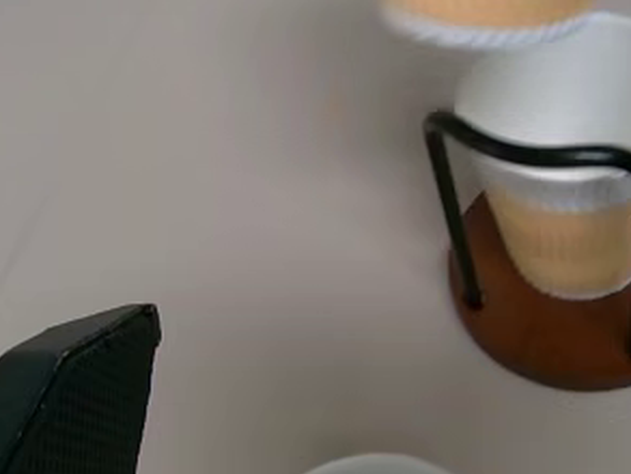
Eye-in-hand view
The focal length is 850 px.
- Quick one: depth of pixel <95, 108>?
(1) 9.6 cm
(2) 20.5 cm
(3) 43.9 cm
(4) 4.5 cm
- 3
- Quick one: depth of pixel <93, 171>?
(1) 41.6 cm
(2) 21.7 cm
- 1
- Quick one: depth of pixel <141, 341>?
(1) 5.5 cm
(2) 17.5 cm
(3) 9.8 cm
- 3
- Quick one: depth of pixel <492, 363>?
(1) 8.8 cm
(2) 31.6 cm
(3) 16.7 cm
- 2
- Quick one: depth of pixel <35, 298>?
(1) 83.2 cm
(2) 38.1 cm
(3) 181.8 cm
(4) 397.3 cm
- 2
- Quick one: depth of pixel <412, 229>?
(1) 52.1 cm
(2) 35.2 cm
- 2
